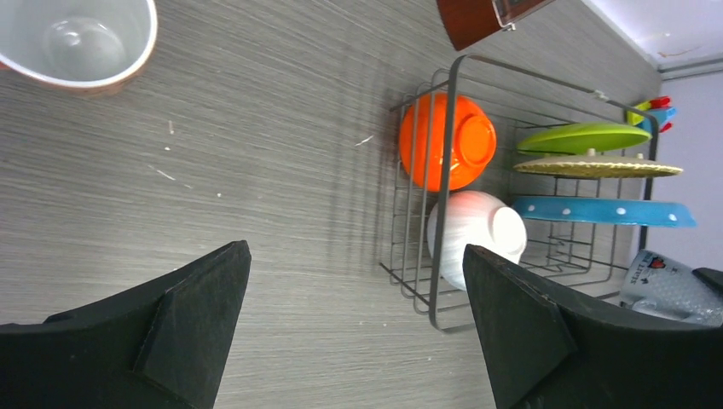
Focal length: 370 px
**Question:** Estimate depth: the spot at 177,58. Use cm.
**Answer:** 29.9

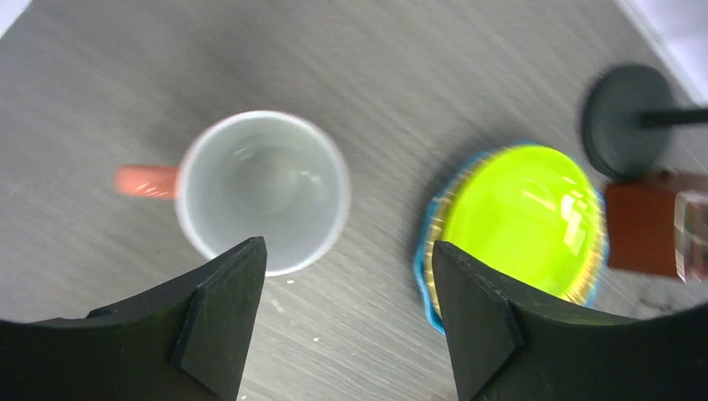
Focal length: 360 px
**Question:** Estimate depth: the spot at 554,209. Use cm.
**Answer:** 31.3

